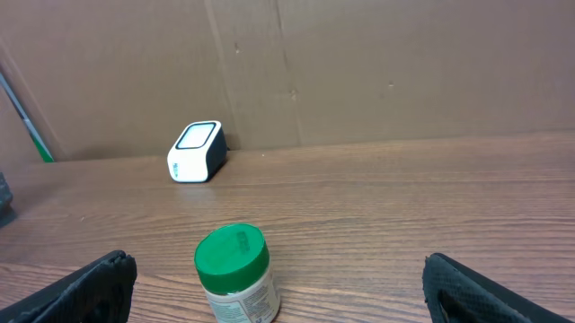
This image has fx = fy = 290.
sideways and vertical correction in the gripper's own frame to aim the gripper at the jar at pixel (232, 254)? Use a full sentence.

To line the gripper up with the jar at pixel (232, 254) in its own frame, it should move 1.9 in left and 4.4 in down.

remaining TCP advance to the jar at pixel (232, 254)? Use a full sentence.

Ignoring sideways offset, the jar at pixel (232, 254) is ahead of the fingertips along the tool axis by 5.0 in.

